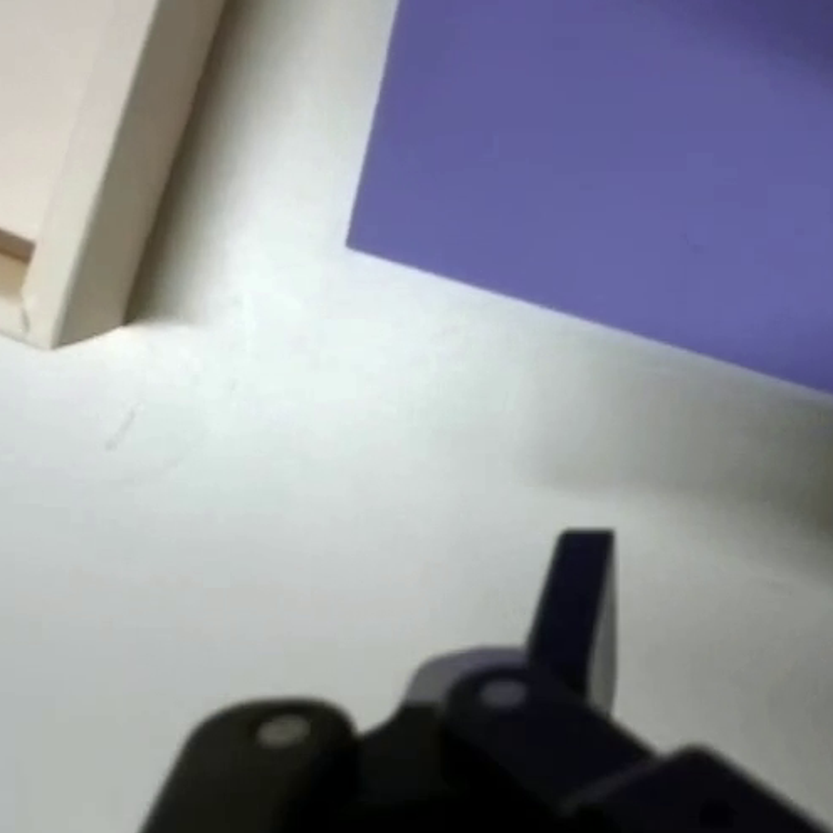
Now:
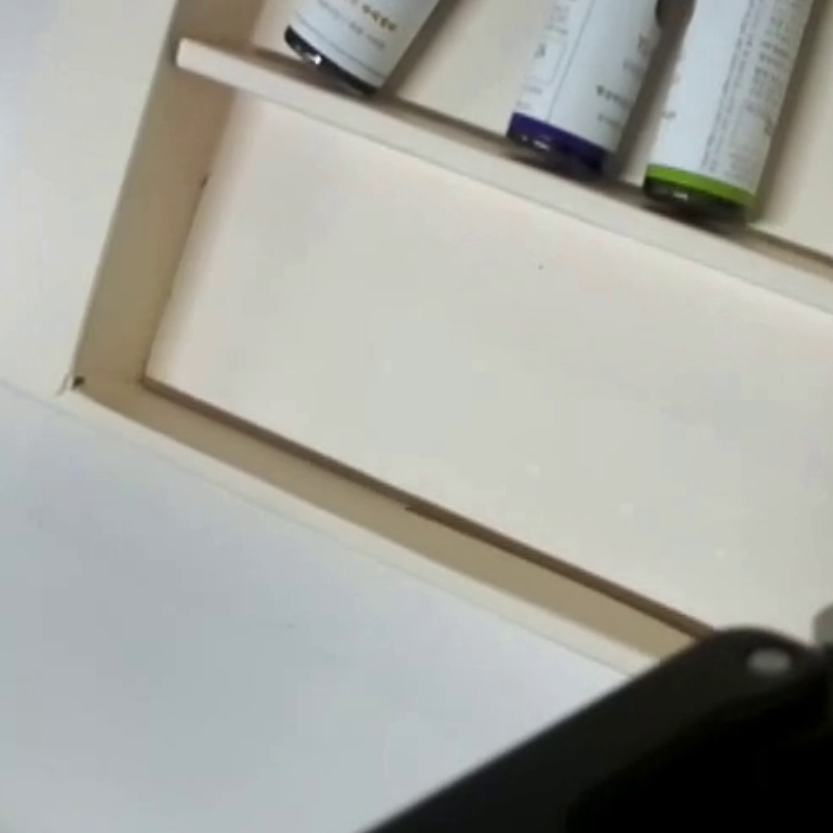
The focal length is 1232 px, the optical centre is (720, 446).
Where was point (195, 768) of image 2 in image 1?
out of view
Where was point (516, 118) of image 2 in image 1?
out of view
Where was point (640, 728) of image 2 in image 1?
on the gripper
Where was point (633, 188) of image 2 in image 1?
out of view
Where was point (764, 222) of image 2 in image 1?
out of view
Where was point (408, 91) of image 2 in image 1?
out of view
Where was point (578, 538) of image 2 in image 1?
out of view
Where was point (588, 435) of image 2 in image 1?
out of view
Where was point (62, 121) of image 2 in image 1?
out of view
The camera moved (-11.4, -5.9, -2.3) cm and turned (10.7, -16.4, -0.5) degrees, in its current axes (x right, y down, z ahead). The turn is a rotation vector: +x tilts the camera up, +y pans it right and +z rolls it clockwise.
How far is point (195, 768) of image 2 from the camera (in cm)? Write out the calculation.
Same point in image 1: out of view, so can't triangulate
Estimated depth: about 31.7 cm
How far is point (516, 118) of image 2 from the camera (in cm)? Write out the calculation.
Same point in image 1: out of view, so can't triangulate
Estimated depth: about 26.4 cm
